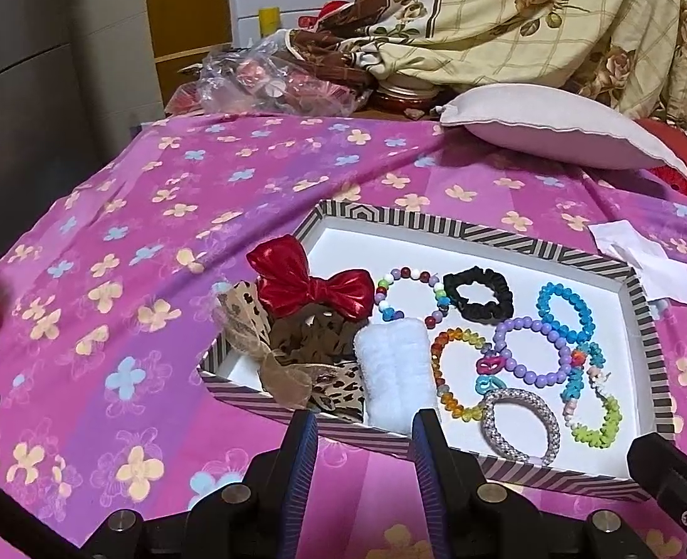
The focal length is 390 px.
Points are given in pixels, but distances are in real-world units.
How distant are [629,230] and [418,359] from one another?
36.4cm

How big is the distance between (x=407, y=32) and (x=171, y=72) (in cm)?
84.8

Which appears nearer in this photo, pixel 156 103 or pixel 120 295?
pixel 120 295

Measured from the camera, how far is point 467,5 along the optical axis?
0.754m

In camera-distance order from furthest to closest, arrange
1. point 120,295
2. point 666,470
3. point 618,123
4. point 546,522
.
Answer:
1. point 618,123
2. point 120,295
3. point 666,470
4. point 546,522

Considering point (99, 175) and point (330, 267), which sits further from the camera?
point (99, 175)

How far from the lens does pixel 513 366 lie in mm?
265

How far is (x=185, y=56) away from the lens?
1.106m

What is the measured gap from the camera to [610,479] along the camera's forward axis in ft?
0.530

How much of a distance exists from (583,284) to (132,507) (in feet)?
1.426

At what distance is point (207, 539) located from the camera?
5.9 centimetres

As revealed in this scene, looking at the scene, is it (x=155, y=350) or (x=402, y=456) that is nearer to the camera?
(x=402, y=456)

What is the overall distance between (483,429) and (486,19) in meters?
0.945

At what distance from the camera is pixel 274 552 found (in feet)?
0.203

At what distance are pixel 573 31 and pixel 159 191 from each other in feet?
3.027

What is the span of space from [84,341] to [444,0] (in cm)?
104.0

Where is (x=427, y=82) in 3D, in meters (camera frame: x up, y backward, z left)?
(0.450, -0.779, -0.180)

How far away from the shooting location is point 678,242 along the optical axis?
0.408m

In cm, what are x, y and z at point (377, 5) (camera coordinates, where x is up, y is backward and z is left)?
(71.7, -81.6, -7.4)

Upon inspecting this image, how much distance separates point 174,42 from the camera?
1.080m

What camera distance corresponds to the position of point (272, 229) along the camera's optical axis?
1.355ft

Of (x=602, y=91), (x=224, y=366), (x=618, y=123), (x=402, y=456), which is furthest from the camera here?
(x=602, y=91)

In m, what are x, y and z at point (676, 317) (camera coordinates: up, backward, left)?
(-0.030, -0.298, -0.355)
